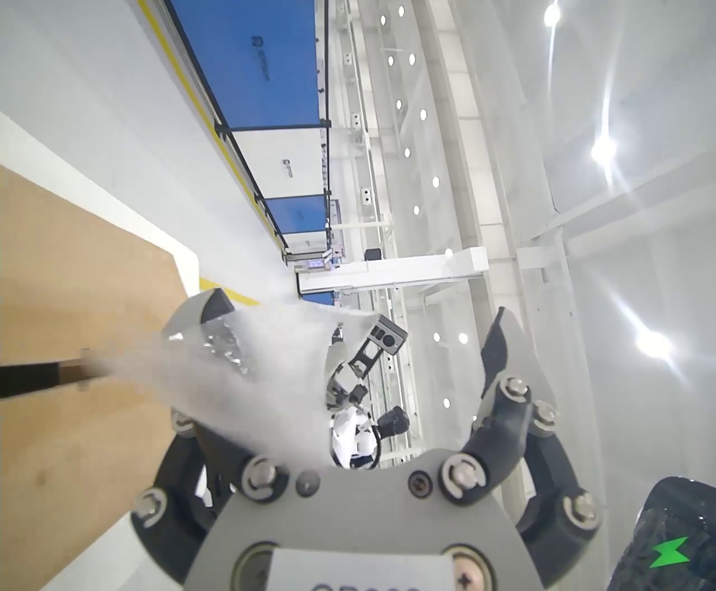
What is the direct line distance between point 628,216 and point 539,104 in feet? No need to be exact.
9 ft

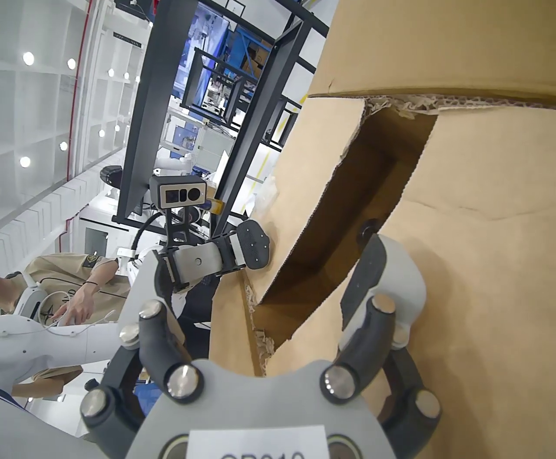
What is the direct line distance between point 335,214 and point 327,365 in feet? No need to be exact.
1 ft

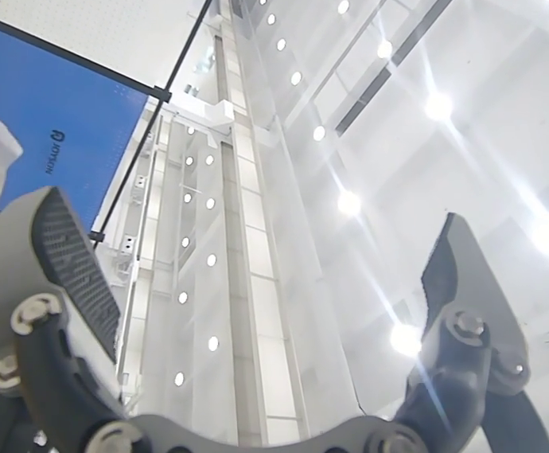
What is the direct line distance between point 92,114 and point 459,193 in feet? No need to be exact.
18 ft

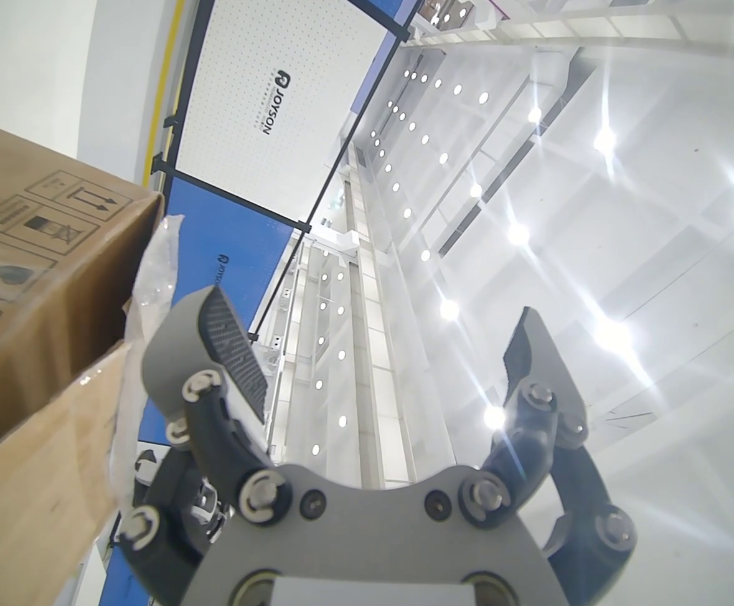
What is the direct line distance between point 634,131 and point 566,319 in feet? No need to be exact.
12 ft

